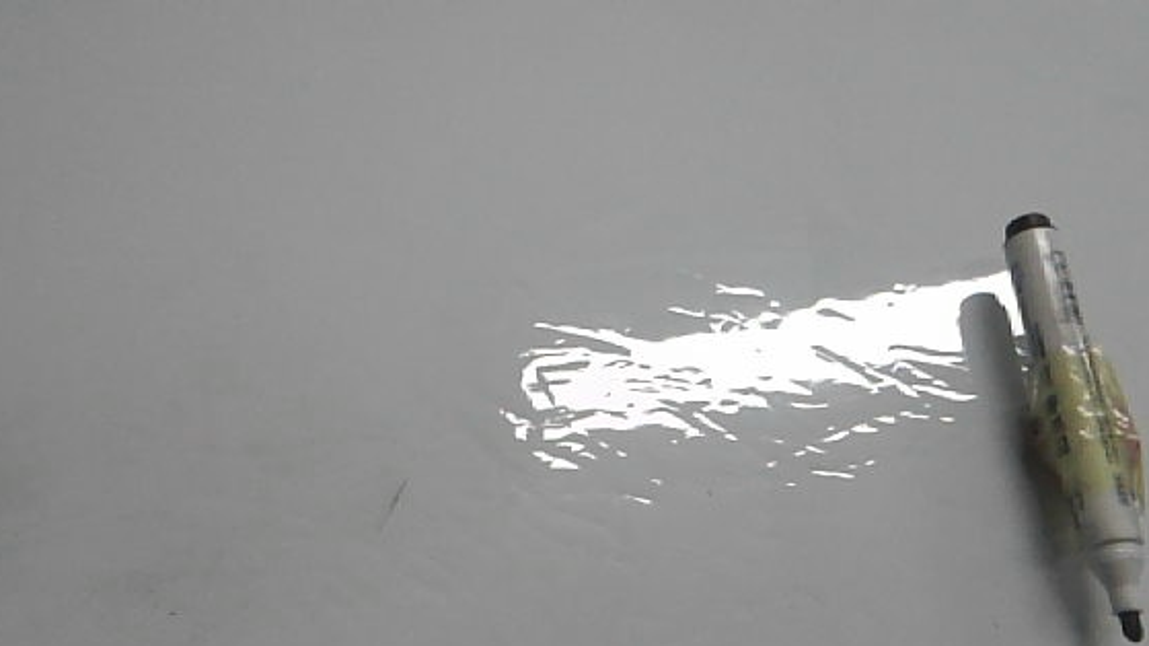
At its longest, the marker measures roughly 0.109 metres.
